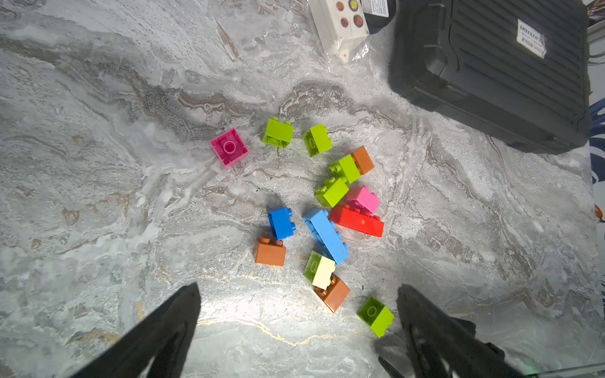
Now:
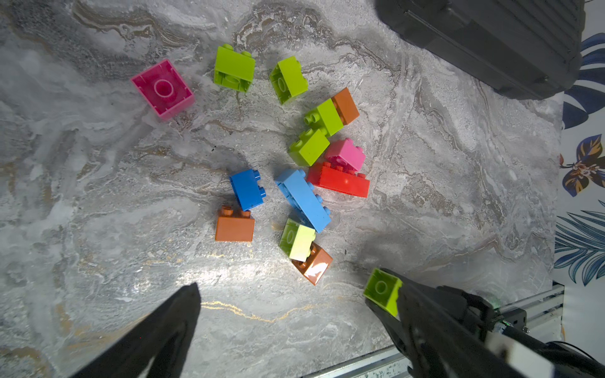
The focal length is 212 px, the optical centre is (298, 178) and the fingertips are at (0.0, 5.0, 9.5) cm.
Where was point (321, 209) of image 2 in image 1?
[341, 244]
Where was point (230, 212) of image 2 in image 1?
[268, 240]
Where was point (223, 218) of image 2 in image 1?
[262, 245]
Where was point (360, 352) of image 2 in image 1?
out of view
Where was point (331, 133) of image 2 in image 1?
[350, 181]
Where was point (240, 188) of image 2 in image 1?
[276, 222]
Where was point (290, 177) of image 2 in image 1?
[316, 215]
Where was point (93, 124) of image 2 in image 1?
[179, 170]
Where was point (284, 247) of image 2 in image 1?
[308, 275]
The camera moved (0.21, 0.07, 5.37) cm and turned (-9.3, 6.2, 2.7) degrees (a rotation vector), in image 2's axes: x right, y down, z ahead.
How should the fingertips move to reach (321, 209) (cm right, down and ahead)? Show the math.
In image 1: (341, 244)
Lens distortion: small
With the camera's turn undone = (341, 244) rotated by (9.3, -6.2, -2.7) degrees = (319, 206)
Disparity in y = 206 − 209 = -3 px, too small to triangulate
Depth ≈ 21.7 cm
Right of the camera ≈ 2.4 cm
Down from the camera ≈ 2.9 cm
From the fingertips = (right, down, depth) − fingertips = (2.4, 2.9, 21.7) − (0.0, 5.0, 9.5) = (2.4, -2.1, 12.2) cm
If I closed now, would that point be between the fingertips? no
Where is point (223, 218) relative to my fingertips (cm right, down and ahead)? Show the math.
In image 1: (262, 245)
Lens distortion: small
With the camera's turn undone = (262, 245) rotated by (9.3, -6.2, -2.7) degrees = (242, 212)
Disparity in x = 242 − 223 = 19 px
Pixels from centre = 242 − 298 = -56 px
Depth = (focal length × move right − pixels from centre × move ahead) / disparity = (212 × 0.21 − (-56) × 5.37) / 19 = (44.52 − (-300.72)) / 19 = 345.24 / 19 = 18.2 cm
Right of the camera ≈ -6.4 cm
Down from the camera ≈ 3.2 cm
From the fingertips = (right, down, depth) − fingertips = (-6.4, 3.2, 18.2) − (0.0, 5.0, 9.5) = (-6.4, -1.8, 8.7) cm
If I closed now, would that point be between the fingertips? no
